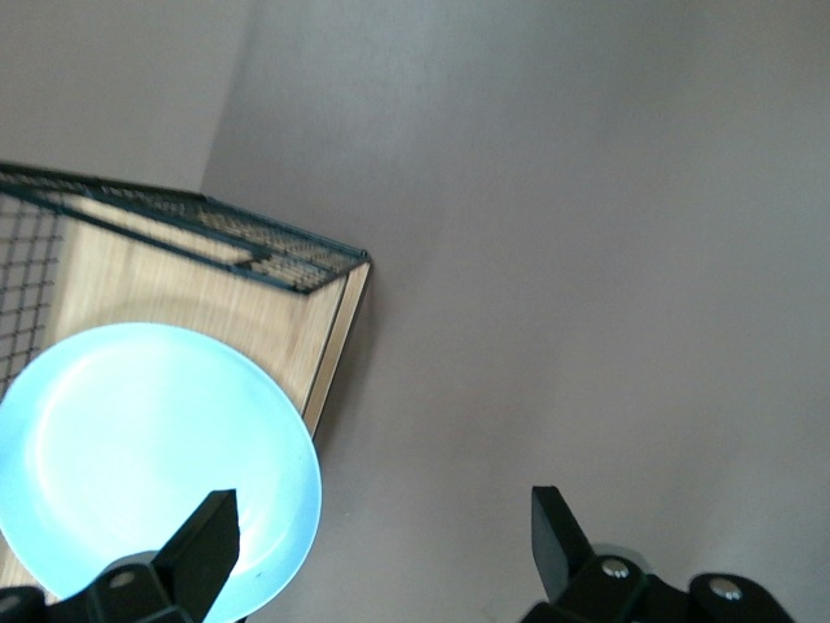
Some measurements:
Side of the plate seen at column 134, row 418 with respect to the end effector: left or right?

left

